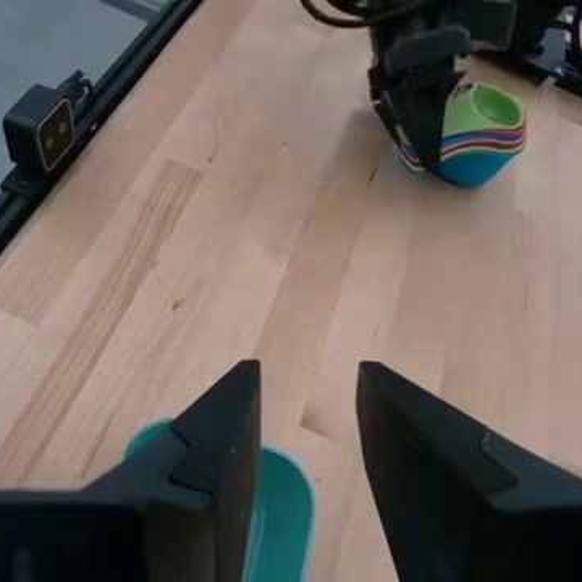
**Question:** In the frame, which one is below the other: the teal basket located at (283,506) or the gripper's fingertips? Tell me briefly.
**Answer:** In the frame, the teal basket located at (283,506) is below the gripper's fingertips.

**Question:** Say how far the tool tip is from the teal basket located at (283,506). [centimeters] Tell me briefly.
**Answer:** roughly 21.1 cm

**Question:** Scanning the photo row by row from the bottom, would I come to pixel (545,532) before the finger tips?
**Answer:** yes

